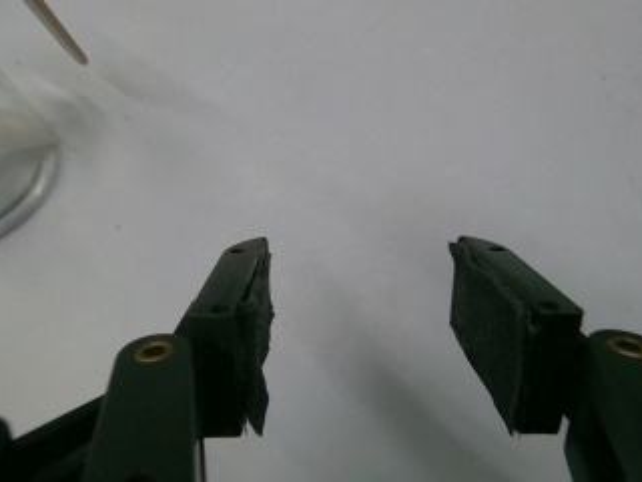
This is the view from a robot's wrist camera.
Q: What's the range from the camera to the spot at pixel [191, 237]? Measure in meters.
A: It's 0.169 meters away.
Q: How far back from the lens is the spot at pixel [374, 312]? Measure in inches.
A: 5.7 inches from the camera.
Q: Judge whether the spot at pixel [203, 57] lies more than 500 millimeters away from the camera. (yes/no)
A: no
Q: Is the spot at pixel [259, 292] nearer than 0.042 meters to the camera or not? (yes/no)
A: no
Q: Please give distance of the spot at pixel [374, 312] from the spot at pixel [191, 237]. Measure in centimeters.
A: 7.6 centimeters
